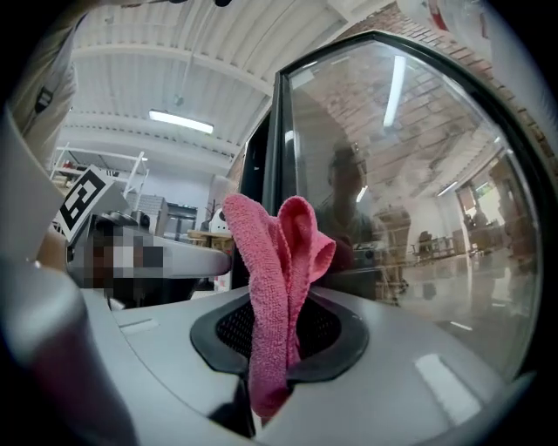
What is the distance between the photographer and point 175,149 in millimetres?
2333

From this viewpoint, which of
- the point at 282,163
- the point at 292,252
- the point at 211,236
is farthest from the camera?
the point at 211,236

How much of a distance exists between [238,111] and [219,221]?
6.637ft

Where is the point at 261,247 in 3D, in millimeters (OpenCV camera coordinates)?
(-11, 16, 73)

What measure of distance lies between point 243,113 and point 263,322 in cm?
288.1

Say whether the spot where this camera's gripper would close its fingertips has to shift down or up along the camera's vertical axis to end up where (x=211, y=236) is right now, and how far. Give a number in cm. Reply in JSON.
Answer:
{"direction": "down", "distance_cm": 16.6}

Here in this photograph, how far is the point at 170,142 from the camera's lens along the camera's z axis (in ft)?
7.404

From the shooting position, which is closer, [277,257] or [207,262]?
[277,257]

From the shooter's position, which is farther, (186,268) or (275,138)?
(275,138)

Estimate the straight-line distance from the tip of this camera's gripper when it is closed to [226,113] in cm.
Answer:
292.0

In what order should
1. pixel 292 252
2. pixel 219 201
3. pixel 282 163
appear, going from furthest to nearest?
pixel 219 201 > pixel 282 163 > pixel 292 252

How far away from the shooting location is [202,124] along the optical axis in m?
1.712

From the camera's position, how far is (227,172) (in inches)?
122.74

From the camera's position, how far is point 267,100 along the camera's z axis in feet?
5.814

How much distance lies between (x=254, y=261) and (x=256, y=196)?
0.525 m

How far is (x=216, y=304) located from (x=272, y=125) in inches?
10.49

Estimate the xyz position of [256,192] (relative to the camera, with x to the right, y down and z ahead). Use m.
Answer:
(-0.109, -0.120, 0.574)

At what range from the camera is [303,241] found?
0.091 m

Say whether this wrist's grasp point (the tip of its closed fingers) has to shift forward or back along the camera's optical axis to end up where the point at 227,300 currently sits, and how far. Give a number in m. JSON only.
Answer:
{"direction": "back", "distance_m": 0.036}

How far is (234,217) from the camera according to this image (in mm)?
81

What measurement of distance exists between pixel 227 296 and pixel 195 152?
11.776ft

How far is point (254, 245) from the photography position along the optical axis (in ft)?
0.240

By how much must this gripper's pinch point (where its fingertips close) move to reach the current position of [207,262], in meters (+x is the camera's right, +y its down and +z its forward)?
(-0.060, -0.014, 0.002)

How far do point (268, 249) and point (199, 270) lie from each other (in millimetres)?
76

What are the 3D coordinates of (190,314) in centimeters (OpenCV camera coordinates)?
(-4.5, 4.7, 5.0)

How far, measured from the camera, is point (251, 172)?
58.0cm

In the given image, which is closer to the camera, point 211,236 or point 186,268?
point 186,268
